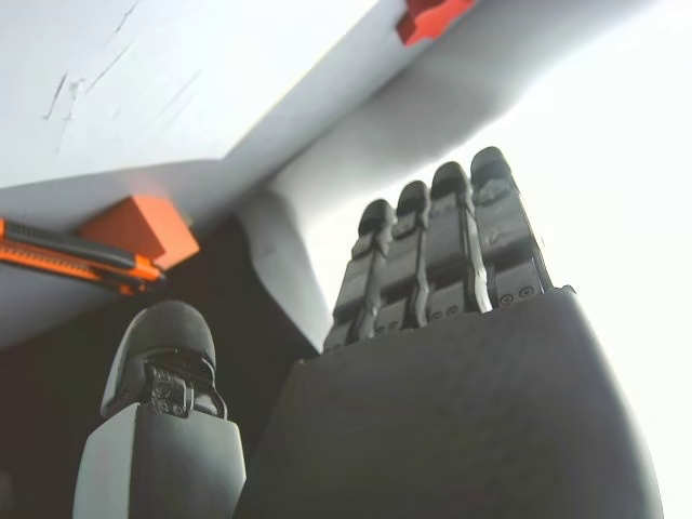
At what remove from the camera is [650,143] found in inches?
12.21

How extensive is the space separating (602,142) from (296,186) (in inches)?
13.90

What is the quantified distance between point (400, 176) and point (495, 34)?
0.540 ft

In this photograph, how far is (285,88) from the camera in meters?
0.268

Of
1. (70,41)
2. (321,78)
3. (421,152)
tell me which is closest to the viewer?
(70,41)

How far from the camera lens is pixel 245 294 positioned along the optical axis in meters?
0.627

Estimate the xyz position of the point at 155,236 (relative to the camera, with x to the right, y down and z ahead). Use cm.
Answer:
(-18.9, -3.5, 31.3)

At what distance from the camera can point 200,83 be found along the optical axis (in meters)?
0.205

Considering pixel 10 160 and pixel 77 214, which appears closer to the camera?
pixel 10 160

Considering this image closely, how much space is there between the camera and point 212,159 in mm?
324

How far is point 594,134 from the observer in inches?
12.89

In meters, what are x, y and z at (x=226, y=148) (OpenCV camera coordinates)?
(-0.127, -0.113, 0.314)

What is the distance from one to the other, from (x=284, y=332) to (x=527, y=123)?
465mm

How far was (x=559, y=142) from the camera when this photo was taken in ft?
1.128

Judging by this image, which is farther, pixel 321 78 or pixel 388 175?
pixel 388 175

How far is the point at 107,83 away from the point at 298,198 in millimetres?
327

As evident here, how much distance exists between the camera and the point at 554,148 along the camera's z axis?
13.72 inches

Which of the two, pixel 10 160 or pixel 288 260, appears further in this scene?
pixel 288 260

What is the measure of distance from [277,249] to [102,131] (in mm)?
356

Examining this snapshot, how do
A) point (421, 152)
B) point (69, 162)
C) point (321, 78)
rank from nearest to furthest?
1. point (69, 162)
2. point (321, 78)
3. point (421, 152)

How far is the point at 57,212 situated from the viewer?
0.852 feet

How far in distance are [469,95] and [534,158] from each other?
0.299 ft

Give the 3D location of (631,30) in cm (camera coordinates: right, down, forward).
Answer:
(20.8, -19.5, 27.6)
